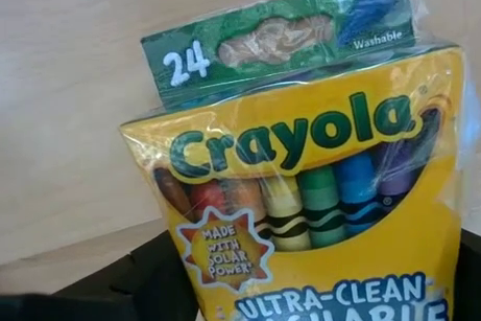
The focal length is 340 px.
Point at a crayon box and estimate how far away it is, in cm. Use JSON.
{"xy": [302, 148], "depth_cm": 6.9}
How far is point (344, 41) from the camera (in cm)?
8.2
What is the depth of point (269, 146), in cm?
7.0
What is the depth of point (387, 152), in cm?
6.8
